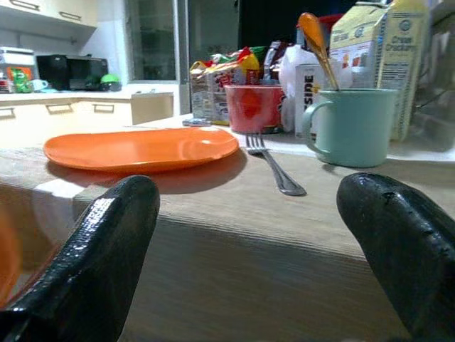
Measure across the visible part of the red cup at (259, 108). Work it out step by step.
Actual size: about 9.5 cm
Opposite edges: (228, 108), (280, 109)
Size in the image = sqrt((280 - 228)^2 + (109 - 108)^2) = 52 px
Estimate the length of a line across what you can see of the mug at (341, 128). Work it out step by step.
Actual size: about 9.2 cm
Opposite edges: (303, 128), (391, 128)
Size in the image = 391 - 303 = 88 px
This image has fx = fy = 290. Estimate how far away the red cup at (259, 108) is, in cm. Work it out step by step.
Distance = focal length * actual size / size in the image = 290 * 9.5 / 52 = 53.0 cm
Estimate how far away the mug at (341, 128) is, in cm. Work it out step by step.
Distance = focal length * actual size / size in the image = 290 * 9.2 / 88 = 30.3 cm
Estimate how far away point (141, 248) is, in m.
0.084
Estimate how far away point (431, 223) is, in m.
0.063
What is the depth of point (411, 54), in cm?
40.2
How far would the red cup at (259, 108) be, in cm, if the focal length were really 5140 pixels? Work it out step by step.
Distance = focal length * actual size / size in the image = 5140 * 9.5 / 52 = 939.0 cm
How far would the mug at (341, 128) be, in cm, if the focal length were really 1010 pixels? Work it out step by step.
Distance = focal length * actual size / size in the image = 1010 * 9.2 / 88 = 105.6 cm
